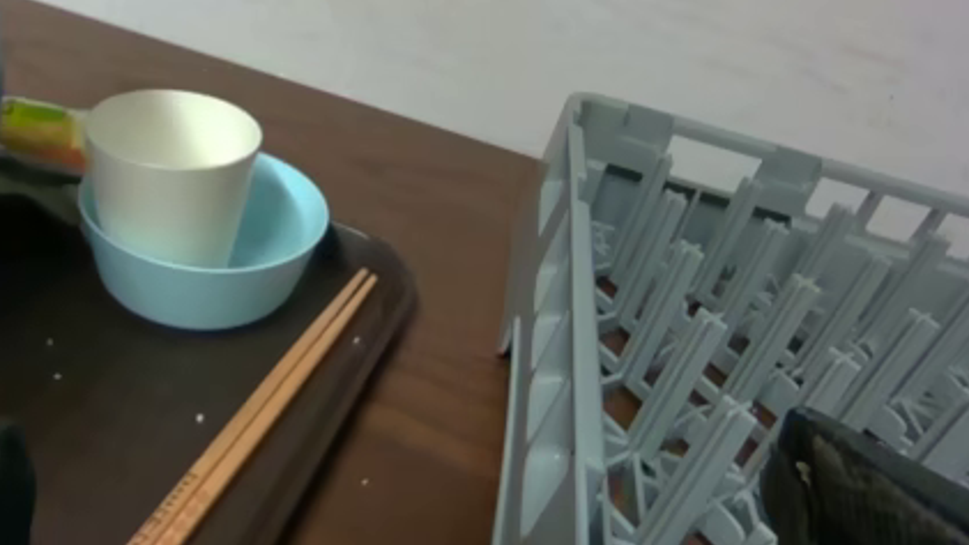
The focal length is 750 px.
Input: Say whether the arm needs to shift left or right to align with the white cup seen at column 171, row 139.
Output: left
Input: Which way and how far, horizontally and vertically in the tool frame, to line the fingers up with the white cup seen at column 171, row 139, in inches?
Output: 4.0 inches to the left, then 1.8 inches down
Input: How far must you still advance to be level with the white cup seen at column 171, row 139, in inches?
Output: around 10.1 inches
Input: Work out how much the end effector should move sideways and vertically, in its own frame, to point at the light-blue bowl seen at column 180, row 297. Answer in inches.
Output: 3.6 inches to the left, then 4.0 inches down
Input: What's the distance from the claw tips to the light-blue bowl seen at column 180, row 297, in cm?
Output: around 25.1 centimeters
